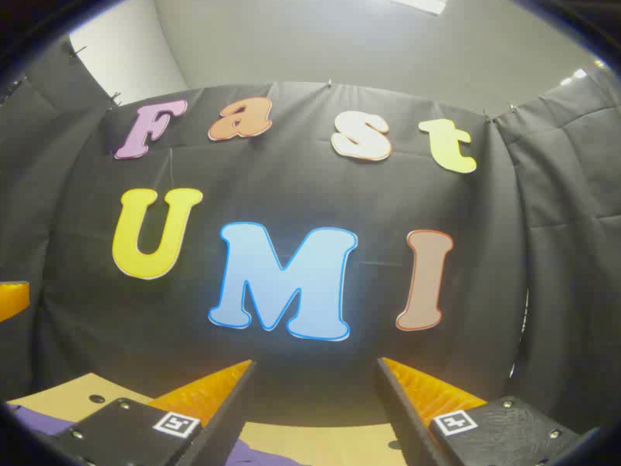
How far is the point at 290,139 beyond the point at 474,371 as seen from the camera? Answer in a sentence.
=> The depth gap between the point at 474,371 and the farther point at 290,139 is 29.1 cm.
